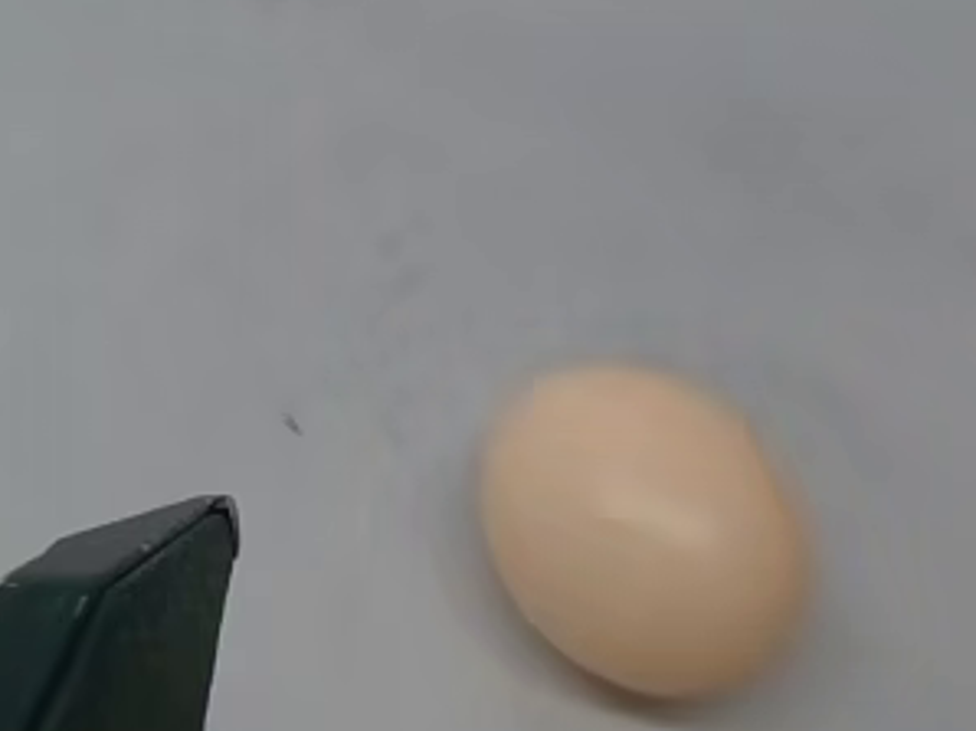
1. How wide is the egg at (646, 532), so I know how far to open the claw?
Approximately 0.037m
